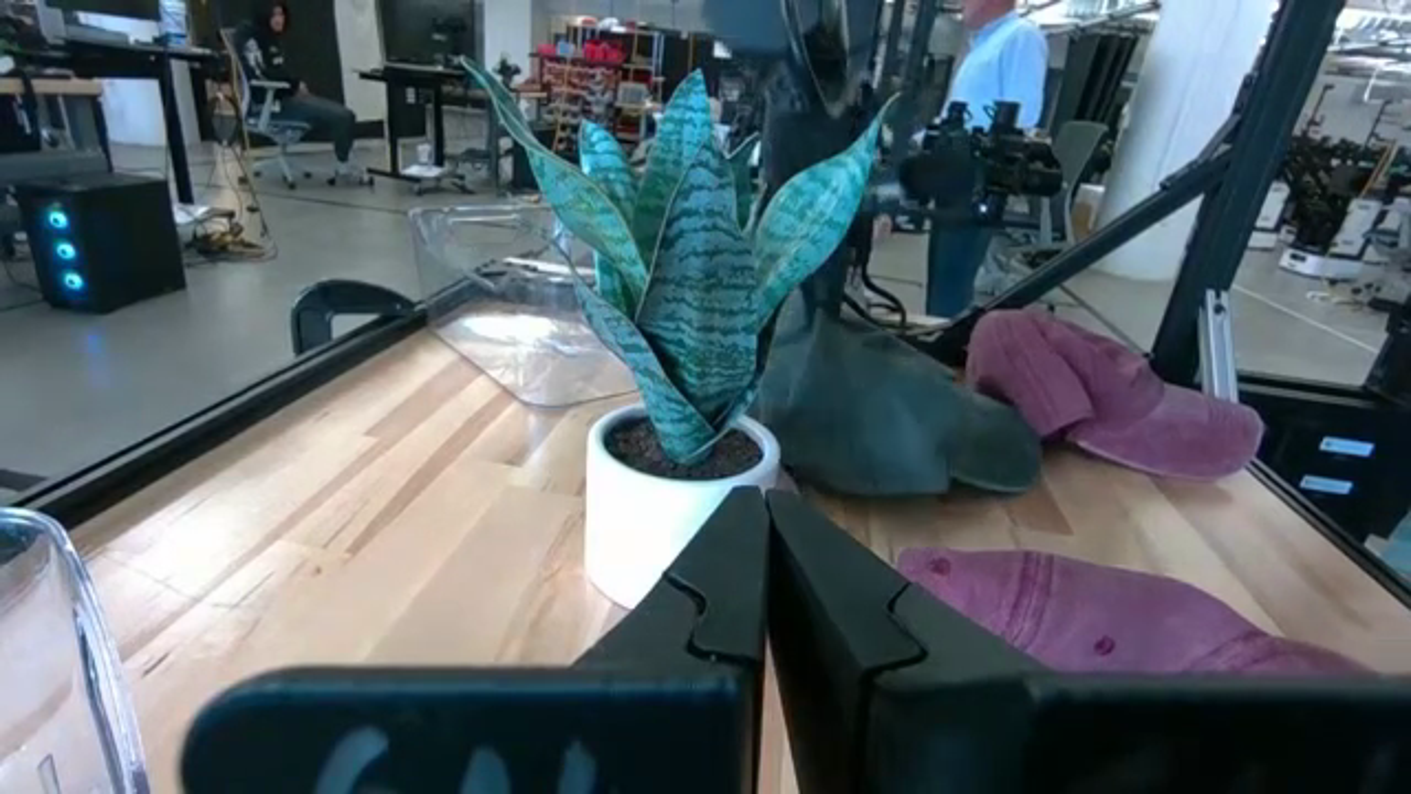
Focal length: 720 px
Operator: I'd like the real length of the hat @ x=1085, y=389, please. Use mm. Roughly is fine.
Robot: close to 243 mm
Operator: Now find how far the plant @ x=702, y=272 is from the hat @ x=1085, y=389. Use mm. Roughly is fine.
Robot: Best guess: 426 mm.
Operator: I'd like the distance from the camera to the small white pot. Use mm. Roughly is fine.
Robot: The small white pot sits about 340 mm away.
